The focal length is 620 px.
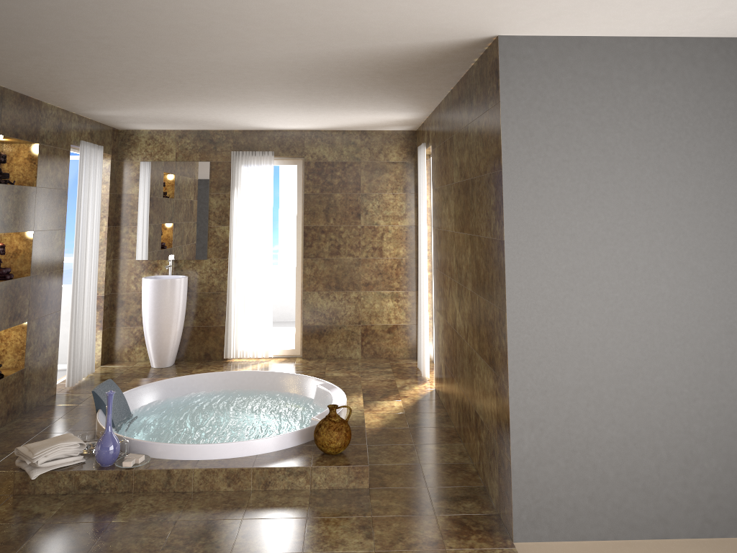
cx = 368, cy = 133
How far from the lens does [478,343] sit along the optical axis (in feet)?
12.3

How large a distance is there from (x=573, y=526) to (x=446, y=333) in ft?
6.60

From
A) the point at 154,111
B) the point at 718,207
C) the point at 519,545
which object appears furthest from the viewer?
the point at 154,111

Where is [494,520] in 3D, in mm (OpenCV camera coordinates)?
(644, 1986, 3188)

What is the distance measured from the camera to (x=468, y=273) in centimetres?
406

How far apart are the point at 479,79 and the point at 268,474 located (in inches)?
102

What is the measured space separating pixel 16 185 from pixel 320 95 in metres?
2.44

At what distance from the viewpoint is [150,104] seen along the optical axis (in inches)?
212

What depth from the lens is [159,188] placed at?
6889 mm

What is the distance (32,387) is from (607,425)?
14.5ft

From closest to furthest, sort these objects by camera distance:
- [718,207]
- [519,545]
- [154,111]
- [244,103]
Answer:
[519,545]
[718,207]
[244,103]
[154,111]

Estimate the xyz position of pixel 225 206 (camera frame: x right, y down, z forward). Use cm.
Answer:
(-158, 81, 690)

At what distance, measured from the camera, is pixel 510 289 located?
3132 mm

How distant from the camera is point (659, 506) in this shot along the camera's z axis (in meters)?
3.03

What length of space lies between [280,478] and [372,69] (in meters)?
2.50

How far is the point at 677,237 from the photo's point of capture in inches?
126

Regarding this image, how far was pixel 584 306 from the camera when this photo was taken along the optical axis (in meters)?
3.13

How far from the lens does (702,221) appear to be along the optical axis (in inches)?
126

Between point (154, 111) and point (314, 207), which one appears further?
point (314, 207)

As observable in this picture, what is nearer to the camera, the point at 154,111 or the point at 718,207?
the point at 718,207

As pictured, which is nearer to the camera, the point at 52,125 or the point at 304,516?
the point at 304,516

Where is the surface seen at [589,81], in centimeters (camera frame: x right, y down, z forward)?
(117, -28, 328)

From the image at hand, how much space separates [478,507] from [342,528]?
755mm
